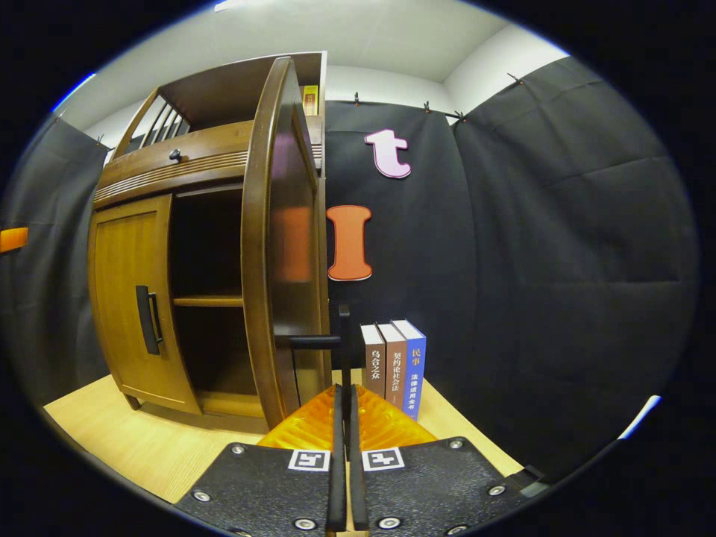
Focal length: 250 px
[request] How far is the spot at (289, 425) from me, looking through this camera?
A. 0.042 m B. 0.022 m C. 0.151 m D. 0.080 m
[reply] D
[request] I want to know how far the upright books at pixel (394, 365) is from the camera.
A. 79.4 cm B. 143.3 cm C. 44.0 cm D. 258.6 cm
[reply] C
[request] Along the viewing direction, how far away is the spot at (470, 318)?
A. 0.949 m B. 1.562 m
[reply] A
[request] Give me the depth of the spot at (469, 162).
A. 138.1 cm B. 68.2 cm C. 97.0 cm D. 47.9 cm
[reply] C
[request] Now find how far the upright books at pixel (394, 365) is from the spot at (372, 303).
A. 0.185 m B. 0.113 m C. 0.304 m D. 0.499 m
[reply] D
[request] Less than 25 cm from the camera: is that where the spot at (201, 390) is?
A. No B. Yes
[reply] A
